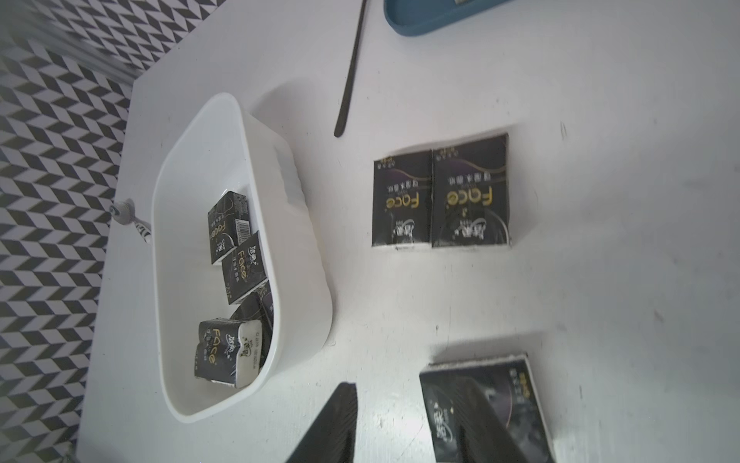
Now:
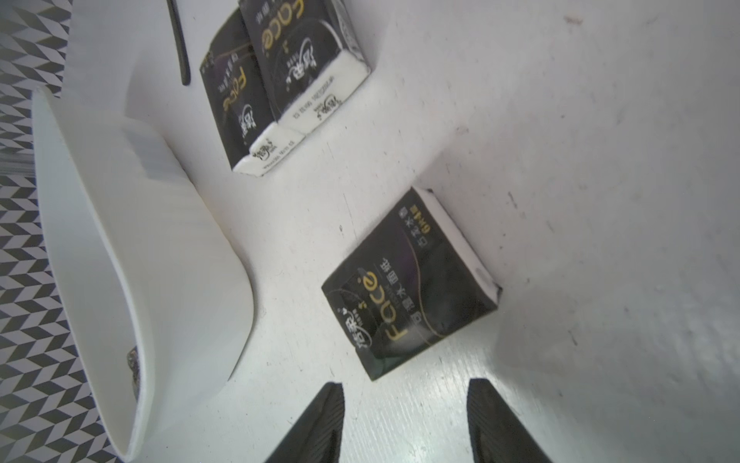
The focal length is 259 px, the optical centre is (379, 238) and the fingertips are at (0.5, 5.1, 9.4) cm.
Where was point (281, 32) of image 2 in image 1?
[465, 202]
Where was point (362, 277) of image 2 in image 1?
[463, 395]
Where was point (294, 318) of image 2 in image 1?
[362, 365]
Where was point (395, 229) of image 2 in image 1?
[503, 381]
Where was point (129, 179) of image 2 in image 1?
[278, 200]
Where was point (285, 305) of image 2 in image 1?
[357, 350]
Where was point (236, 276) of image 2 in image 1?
[327, 308]
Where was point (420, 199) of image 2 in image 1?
[529, 374]
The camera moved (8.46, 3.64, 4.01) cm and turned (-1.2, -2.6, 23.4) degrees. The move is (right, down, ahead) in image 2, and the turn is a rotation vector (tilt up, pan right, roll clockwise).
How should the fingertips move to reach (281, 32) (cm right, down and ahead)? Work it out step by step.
Match in image 1: (465, 202)
Lens distortion: small
With the camera's turn undone = (465, 202) rotated by (1.2, 2.6, -23.4) degrees = (455, 162)
Disparity in x = 455 − 281 = 174 px
Pixels from centre = 455 − 379 = 76 px
Depth = (focal length × move right − pixels from centre × move ahead) / disparity = (259 × 8.46 − 76 × 4.01) / 174 = (2191.14 − 304.76) / 174 = 1886.38 / 174 = 10.8 cm
Right of the camera ≈ -4.1 cm
Down from the camera ≈ -8.0 cm
From the fingertips = (right, down, depth) − fingertips = (-4.1, -8.0, 10.8) − (0.5, 5.1, 9.4) = (-4.6, -13.1, 1.4) cm
If I closed now, would that point be between the fingertips? no
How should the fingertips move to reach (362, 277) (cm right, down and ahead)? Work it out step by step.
Match in image 1: (463, 395)
Lens distortion: small
With the camera's turn undone = (463, 395) rotated by (1.2, 2.6, -23.4) degrees = (530, 342)
Disparity in x = 530 − 362 = 168 px
Pixels from centre = 530 − 379 = 151 px
Depth = (focal length × move right − pixels from centre × move ahead) / disparity = (259 × 8.46 − 151 × 4.01) / 168 = (2191.14 − 605.51) / 168 = 1585.63 / 168 = 9.4 cm
Right of the camera = (x − centre x) × depth / focal length = (362 − 379) × 9.4 / 259 = -0.6 cm
Down from the camera = (y − centre y) × depth / focal length = (277 − 238) × 9.4 / 259 = 1.4 cm
From the fingertips = (right, down, depth) − fingertips = (-0.6, 1.4, 9.4) − (0.5, 5.1, 9.4) = (-1.1, -3.7, 0.0) cm
If I closed now, would that point be between the fingertips? no
